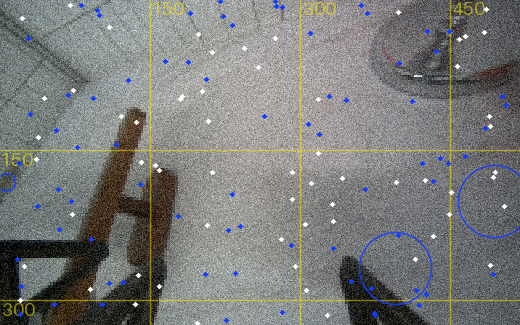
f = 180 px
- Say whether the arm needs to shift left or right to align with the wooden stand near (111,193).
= left
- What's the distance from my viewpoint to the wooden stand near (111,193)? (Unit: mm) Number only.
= 207
